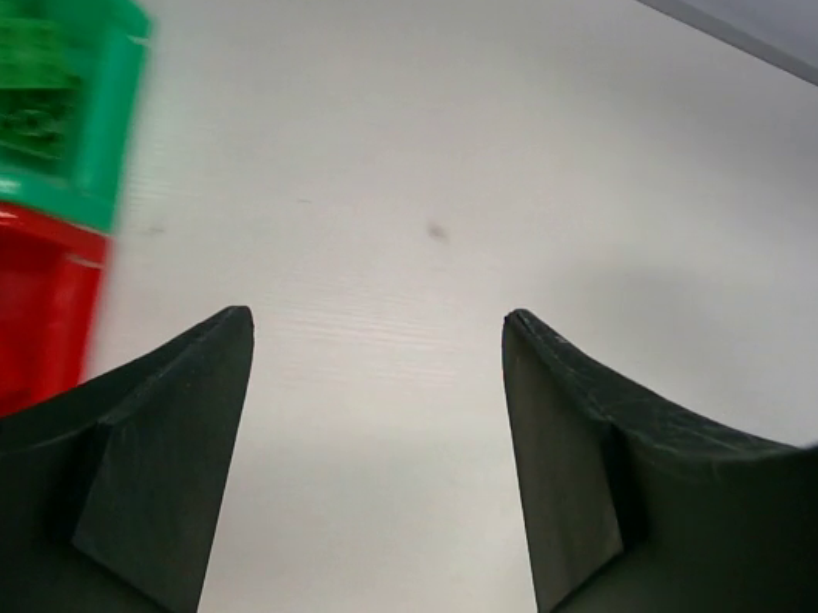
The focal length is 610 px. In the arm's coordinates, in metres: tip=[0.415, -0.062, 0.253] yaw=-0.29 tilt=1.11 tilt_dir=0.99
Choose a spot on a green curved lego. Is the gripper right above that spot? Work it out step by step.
Green curved lego: pixel (28, 42)
Where the gripper would land: (184, 331)
Offset right in the image ≈ -0.090 m
Offset up in the image ≈ 0.138 m
Image right, in the arm's axes = (cos(yaw), sin(yaw)) = (cos(-0.29), sin(-0.29)) = (0.958, -0.286)
Image up, in the arm's axes = (-sin(yaw), cos(yaw)) = (0.286, 0.958)
Move = offset right × image right + offset up × image up = -0.090 × (0.958, -0.286) + 0.138 × (0.286, 0.958) = (-0.047, 0.158) m
Goal = tip + move = (0.415, -0.062) + (-0.047, 0.158) = (0.368, 0.096) m
Distance to move = √((-0.047)² + 0.158²) = 0.165 m
Lined up (within 0.02 m)? 0.165 ≥ 0.02, so no
